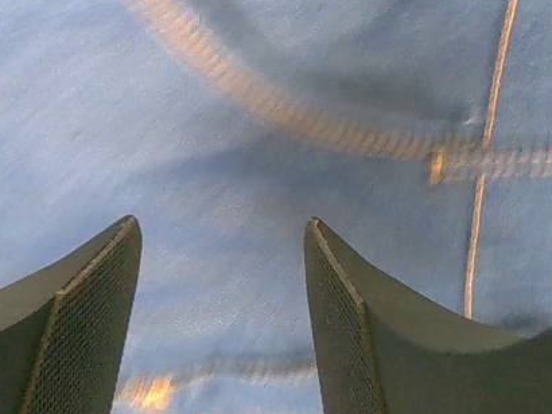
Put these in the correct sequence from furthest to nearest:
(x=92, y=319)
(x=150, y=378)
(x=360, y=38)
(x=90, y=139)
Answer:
1. (x=150, y=378)
2. (x=90, y=139)
3. (x=360, y=38)
4. (x=92, y=319)

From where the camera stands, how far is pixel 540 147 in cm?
20.3

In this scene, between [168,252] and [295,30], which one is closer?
[295,30]

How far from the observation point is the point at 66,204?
0.232 metres

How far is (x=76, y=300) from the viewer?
93 mm

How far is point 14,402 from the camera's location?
0.227 feet

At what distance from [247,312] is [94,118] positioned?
0.113 m

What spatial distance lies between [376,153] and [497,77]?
0.168 feet

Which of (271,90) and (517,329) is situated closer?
(271,90)

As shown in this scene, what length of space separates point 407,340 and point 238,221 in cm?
16.2

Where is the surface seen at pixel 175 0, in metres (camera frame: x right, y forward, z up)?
(-0.036, 0.185, 0.075)

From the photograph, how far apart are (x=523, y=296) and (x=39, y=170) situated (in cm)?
21.8

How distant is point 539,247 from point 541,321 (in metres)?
0.040

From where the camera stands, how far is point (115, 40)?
193 mm

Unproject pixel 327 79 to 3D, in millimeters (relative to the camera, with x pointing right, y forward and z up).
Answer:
(19, 196, 48)

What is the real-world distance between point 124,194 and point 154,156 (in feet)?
0.079

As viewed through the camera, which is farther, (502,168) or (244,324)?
(244,324)

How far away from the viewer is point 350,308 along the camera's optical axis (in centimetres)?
9.0

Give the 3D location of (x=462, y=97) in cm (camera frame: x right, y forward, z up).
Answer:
(6.8, 19.6, 4.1)

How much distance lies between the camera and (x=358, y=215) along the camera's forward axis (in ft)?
0.732

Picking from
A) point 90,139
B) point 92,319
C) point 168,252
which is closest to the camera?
point 92,319

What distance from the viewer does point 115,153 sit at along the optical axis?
0.713 feet

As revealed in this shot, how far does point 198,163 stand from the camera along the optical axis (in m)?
0.217
